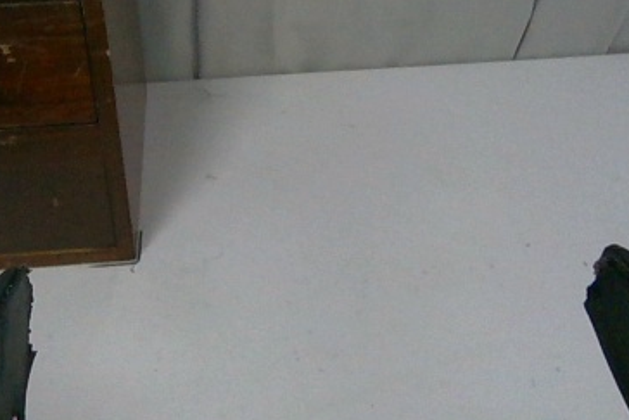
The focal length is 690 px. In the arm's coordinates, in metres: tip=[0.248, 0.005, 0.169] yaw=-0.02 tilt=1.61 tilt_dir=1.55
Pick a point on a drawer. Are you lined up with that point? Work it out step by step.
Drawer: at (28, 47)
Spot straight below the gripper: below the image
Offset right in the image ≈ -0.126 m
Offset up in the image ≈ 0.291 m
Image right, in the arm's axes = (cos(yaw), sin(yaw)) = (cos(-0.02), sin(-0.02)) = (1.000, -0.020)
Image up, in the arm's axes = (-sin(yaw), cos(yaw)) = (0.020, 1.000)
Move = offset right · image right + offset up · image up = -0.126 · (1.000, -0.020) + 0.291 · (0.020, 1.000) = (-0.120, 0.294) m
New position = tip + move = (0.248, 0.005) + (-0.120, 0.294) = (0.128, 0.299) m
Distance to move = √((-0.120)² + 0.294²) = 0.318 m
Lined up (within 0.02 m)? 0.318 ≥ 0.02, so no
